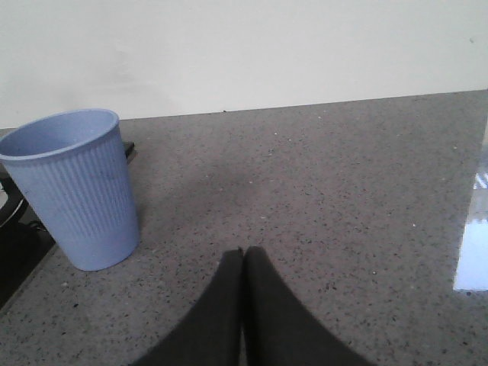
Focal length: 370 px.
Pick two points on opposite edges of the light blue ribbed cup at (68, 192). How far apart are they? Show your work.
Actual size ≈ 12.2 cm
Edge pixels: (54, 115), (83, 269)
Size in the image = √((83 − 54)² + (269 − 115)²) = 157 px
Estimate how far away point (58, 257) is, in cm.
31.2
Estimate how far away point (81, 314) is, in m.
0.256
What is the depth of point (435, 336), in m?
0.209
